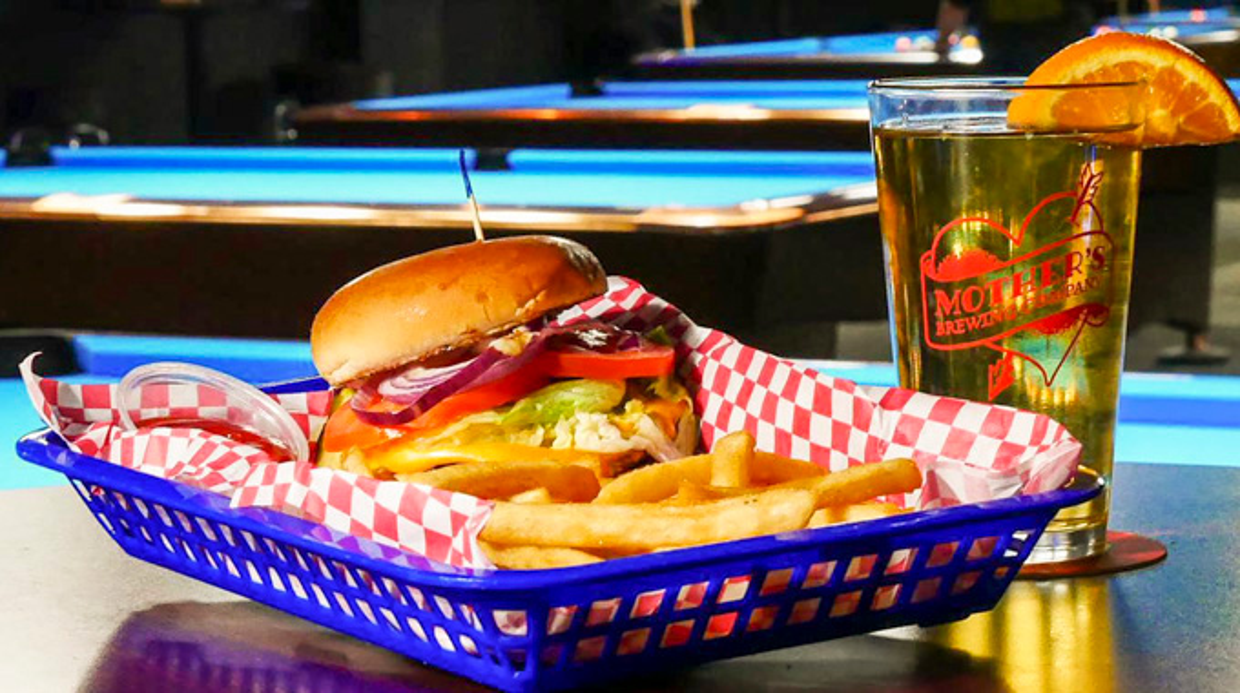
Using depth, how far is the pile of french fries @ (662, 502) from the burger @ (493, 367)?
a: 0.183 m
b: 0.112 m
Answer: a
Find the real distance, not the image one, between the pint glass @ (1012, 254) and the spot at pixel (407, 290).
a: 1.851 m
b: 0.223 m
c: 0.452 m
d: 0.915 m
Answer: b
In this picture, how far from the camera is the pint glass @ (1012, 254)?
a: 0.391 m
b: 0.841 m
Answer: b
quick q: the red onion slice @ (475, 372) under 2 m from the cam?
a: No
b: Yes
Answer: b
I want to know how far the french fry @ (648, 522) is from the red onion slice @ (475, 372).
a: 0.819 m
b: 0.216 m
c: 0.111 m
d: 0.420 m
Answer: b
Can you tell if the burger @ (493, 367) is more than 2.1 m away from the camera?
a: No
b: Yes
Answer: a
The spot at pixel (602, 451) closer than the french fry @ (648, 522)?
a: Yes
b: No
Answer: b
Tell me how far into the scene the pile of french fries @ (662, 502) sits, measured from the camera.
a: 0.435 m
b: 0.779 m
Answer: b
